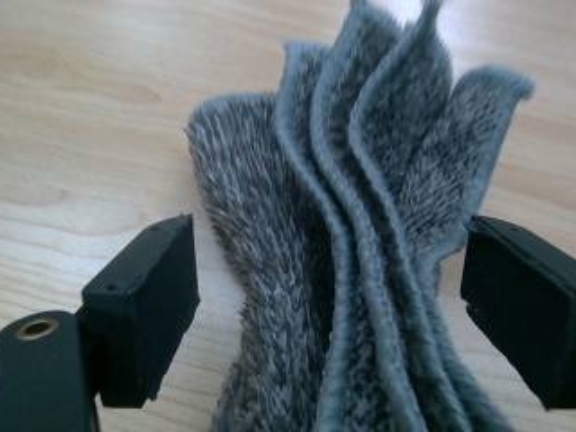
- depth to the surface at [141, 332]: 6.3 cm
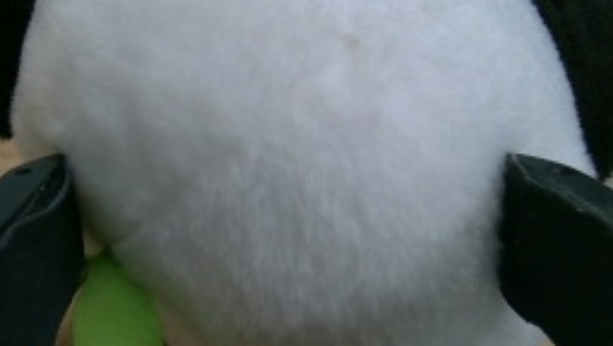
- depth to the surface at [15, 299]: 6.7 cm
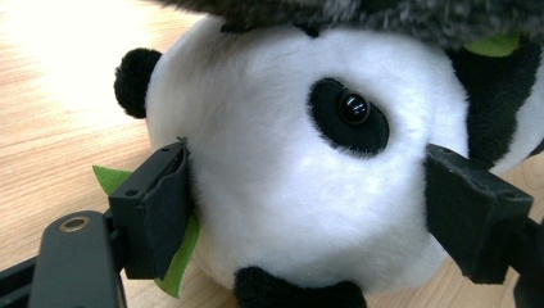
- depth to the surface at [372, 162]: 8.5 cm
